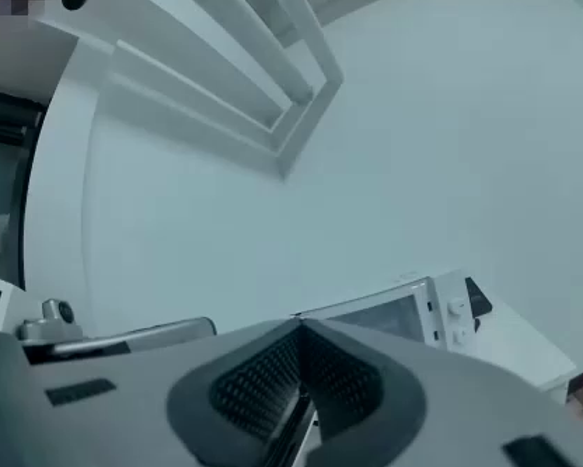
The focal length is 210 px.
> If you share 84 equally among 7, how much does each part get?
Each part gets 12, because 84 divided by 7 is 12.
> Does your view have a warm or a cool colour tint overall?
A cool, bluish tint
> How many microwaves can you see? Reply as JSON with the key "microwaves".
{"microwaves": 1}
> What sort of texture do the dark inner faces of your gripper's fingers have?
A grid of small bumps or holes
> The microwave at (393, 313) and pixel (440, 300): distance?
Roughly 28.5 centimetres
